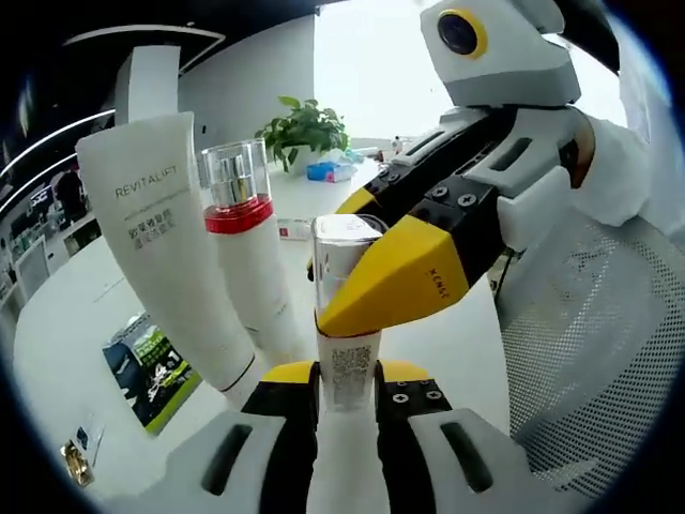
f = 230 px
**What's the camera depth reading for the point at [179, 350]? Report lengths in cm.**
9.1

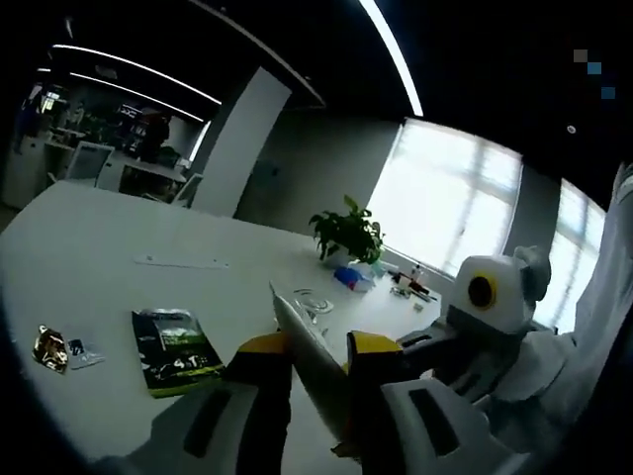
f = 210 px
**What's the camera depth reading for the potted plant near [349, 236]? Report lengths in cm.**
99.6

